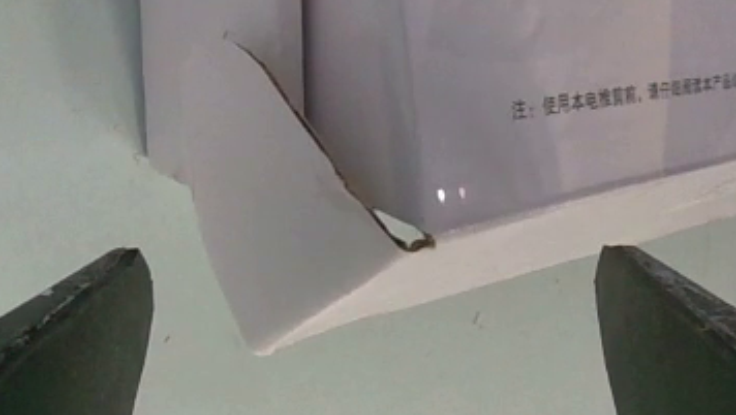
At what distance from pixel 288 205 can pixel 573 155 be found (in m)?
0.053

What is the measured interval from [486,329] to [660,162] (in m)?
0.124

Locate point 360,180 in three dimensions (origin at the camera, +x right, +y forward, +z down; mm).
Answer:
(-1, 150, -5)

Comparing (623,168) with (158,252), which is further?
(158,252)

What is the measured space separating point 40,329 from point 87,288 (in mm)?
17

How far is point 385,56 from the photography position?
0.143m

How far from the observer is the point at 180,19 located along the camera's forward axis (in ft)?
0.600

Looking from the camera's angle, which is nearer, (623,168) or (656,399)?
(656,399)

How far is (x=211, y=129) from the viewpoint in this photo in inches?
6.79

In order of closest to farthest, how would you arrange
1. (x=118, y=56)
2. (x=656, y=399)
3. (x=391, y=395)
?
(x=656, y=399) → (x=118, y=56) → (x=391, y=395)

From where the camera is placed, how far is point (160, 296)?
215 mm

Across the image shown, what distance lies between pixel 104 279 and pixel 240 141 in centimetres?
4.5

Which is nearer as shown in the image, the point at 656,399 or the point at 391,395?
the point at 656,399

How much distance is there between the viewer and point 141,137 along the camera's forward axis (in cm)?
20.4

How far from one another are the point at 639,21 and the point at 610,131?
0.078ft

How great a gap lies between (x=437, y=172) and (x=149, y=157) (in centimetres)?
8.7

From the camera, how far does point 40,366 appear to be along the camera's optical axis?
0.104 meters

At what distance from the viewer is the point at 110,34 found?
195mm

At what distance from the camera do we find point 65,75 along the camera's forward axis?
0.626 ft

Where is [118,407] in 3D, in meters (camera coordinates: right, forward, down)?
(-0.037, 0.136, 0.030)

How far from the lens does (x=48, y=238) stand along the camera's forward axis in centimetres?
19.6

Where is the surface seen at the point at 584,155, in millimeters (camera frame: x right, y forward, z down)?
(40, 165, -10)

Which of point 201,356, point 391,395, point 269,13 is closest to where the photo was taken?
point 269,13
